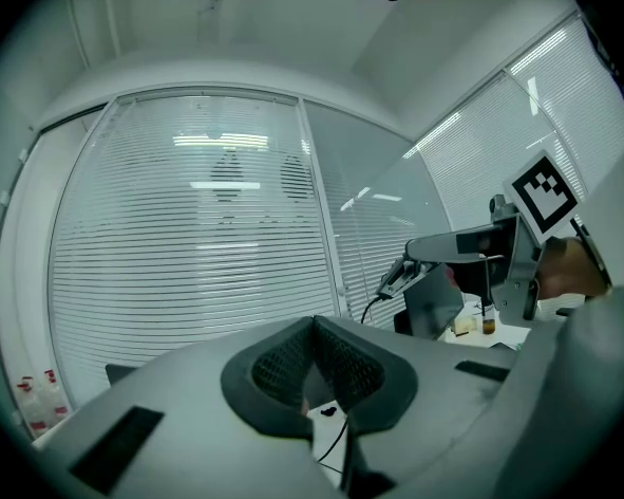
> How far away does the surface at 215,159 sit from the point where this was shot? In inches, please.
around 23.2 in
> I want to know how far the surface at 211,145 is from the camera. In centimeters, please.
around 59.2 cm
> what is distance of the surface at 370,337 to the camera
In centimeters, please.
around 7.7 cm
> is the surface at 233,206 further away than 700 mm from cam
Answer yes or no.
no
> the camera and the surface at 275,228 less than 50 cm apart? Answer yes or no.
no
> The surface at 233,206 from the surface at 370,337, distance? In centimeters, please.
around 64.6 cm
